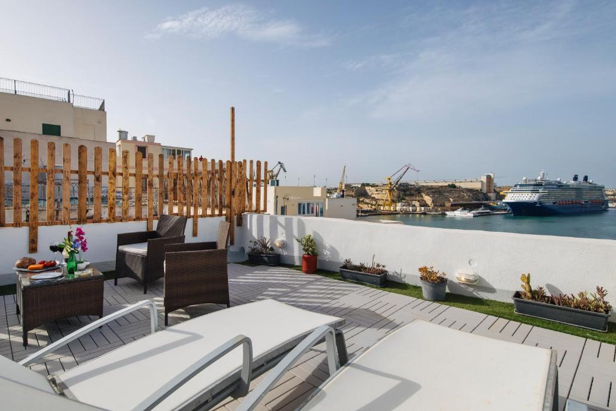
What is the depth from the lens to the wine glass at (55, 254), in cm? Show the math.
Edges: (55, 241), (58, 261)
True size across the view ~ 24.4 cm
Apparent size = sqrt((58 - 55)**2 + (261 - 241)**2) = 20 px
Focal length ~ 320 px
Distance = focal length * true size / apparent size = 320 * 24.4 / 20 = 390.4 cm
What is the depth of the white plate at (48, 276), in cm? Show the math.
Edges: (30, 277), (62, 274)
True size across the view ~ 33.4 cm
Apparent size = sqrt((62 - 30)**2 + (277 - 274)**2) = 32 px
Distance = focal length * true size / apparent size = 320 * 33.4 / 32 = 334.0 cm
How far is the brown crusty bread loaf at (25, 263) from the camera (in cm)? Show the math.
Edges: (15, 262), (36, 263)
True size across the view ~ 23.8 cm
Apparent size = sqrt((36 - 15)**2 + (263 - 262)**2) = 21 px
Distance = focal length * true size / apparent size = 320 * 23.8 / 21 = 362.7 cm
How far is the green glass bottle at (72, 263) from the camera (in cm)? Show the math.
Edges: (72, 250), (71, 277)
True size across the view ~ 28.7 cm
Apparent size = sqrt((72 - 71)**2 + (277 - 250)**2) = 27 px
Distance = focal length * true size / apparent size = 320 * 28.7 / 27 = 340.1 cm
